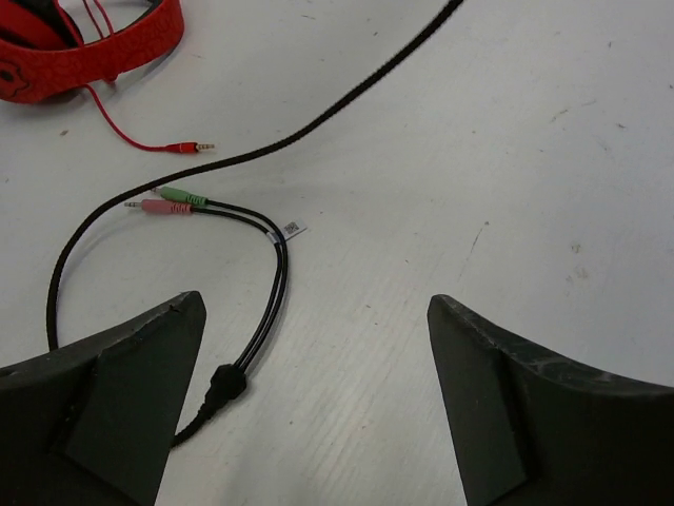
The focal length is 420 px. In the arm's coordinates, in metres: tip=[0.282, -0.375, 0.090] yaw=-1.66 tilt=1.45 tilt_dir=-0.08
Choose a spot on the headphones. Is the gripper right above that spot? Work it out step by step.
Headphones: at (45, 62)
Where the gripper would land: (336, 365)
Error right in the image ≈ -0.208 m
Error up in the image ≈ 0.216 m
Image right, in the arm's axes = (cos(yaw), sin(yaw)) = (cos(-1.66), sin(-1.66)) = (-0.089, -0.996)
Image up, in the arm's axes = (-sin(yaw), cos(yaw)) = (0.996, -0.089)
Move = error right · image right + error up · image up = -0.208 · (-0.089, -0.996) + 0.216 · (0.996, -0.089) = (0.234, 0.188) m
New position = tip + move = (0.282, -0.375) + (0.234, 0.188) = (0.516, -0.187) m
Distance to move = √(0.234² + 0.188²) = 0.300 m
Lined up (within 0.02 m)? 0.300 ≥ 0.02, so no
